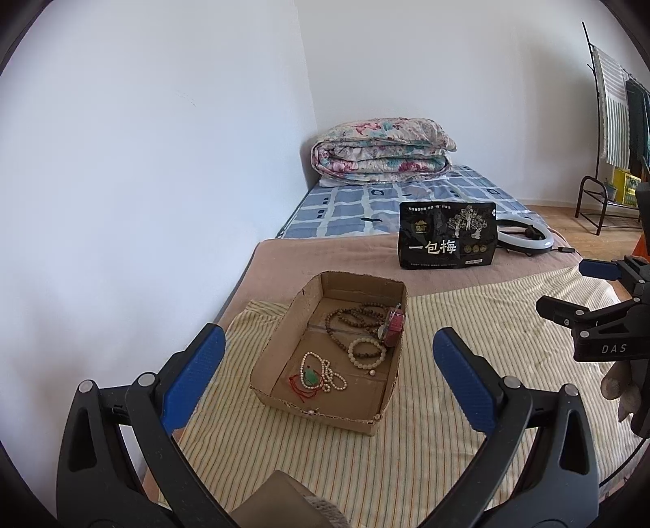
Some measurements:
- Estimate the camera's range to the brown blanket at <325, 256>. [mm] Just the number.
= 637
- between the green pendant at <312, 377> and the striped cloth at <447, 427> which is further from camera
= green pendant
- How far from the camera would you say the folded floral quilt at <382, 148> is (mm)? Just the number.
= 1132
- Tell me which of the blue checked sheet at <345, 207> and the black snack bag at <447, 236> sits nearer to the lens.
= black snack bag
